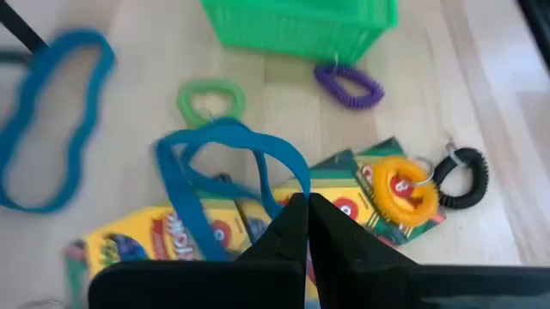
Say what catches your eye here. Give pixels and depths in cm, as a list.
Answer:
- blue-handled scissors (225, 172): 21.1 cm
- crayon boxes (257, 225): 17.9 cm

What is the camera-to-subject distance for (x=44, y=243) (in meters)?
0.181

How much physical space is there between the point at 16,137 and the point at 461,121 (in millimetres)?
363

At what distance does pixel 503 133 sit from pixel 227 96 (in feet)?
0.814

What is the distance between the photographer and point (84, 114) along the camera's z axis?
219 mm

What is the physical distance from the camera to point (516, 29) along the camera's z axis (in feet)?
0.994

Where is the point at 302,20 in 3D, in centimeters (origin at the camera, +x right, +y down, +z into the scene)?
(1.9, -10.5, 21.2)

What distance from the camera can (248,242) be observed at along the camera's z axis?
0.566 ft

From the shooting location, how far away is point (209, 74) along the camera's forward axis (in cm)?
24.5

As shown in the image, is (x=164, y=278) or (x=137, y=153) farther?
(x=137, y=153)

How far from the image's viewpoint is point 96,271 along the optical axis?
17.0cm

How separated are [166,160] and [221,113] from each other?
0.192ft

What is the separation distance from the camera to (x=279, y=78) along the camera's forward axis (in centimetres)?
25.0

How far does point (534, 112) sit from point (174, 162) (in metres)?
0.327

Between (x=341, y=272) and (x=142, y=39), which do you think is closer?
(x=341, y=272)

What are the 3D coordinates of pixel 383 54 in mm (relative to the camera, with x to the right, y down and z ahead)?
(105, -101, 272)

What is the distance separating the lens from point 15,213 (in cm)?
18.6

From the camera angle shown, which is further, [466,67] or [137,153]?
[466,67]
